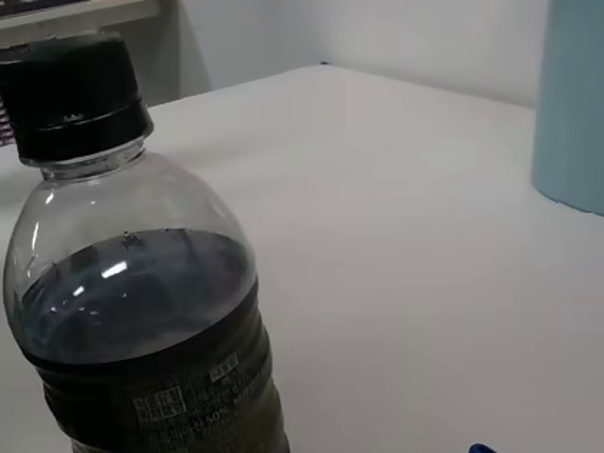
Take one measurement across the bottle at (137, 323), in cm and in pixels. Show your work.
Real span ~ 6.1 cm
Endpoints: (21, 345), (255, 302)
Span in the image = sqrt((255 - 21)**2 + (345 - 302)**2) = 238 px
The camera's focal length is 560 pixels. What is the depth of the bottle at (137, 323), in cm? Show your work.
Distance = focal length * real span / span in the image = 560 * 6.1 / 238 = 14.4 cm
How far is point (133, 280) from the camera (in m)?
0.13
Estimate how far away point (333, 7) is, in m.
0.87
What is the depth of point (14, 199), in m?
0.60
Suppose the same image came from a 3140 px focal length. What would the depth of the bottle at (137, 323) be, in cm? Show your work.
Distance = focal length * real span / span in the image = 3140 * 6.1 / 238 = 80.5 cm
